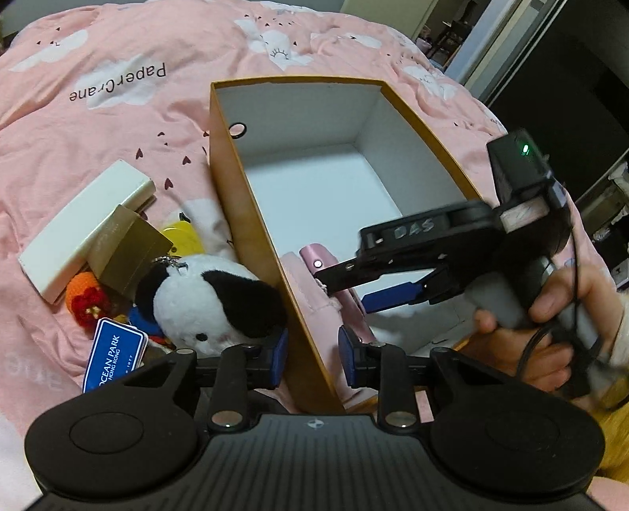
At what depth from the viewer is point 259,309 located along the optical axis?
0.544 feet

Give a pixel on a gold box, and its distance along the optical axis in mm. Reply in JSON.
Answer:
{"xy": [128, 251], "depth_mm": 190}

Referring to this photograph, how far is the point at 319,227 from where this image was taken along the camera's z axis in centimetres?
33.1

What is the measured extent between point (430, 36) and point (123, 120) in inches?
180.89

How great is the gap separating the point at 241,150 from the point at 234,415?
0.33m

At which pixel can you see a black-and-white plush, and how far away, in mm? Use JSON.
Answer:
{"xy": [211, 302], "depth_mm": 161}

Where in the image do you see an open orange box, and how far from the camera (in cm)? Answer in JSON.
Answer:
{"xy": [250, 219], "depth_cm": 20.2}

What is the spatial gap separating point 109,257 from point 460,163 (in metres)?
0.42

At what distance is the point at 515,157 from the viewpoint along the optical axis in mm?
149

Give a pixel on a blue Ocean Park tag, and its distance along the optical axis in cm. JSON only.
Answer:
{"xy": [112, 354], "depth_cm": 15.5}

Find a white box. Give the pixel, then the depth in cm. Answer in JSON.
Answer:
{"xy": [88, 227], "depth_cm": 20.8}

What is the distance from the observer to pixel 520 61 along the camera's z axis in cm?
123.0

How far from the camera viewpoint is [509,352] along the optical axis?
15.4 centimetres

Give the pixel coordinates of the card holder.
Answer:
[320,261]

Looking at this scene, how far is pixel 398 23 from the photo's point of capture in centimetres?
173.3

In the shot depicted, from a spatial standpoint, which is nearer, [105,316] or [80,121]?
[105,316]

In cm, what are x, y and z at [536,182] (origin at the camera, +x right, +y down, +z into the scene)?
(13.0, -4.4, 13.4)

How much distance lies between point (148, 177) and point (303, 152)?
0.673 ft

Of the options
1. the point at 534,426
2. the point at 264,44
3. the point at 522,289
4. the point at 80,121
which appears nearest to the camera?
the point at 534,426

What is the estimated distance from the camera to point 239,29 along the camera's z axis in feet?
1.42

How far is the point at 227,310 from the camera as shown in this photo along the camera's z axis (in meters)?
0.16

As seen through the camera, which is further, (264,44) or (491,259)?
(264,44)

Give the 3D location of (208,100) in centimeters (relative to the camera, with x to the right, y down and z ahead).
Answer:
(-15.5, -22.6, 36.9)
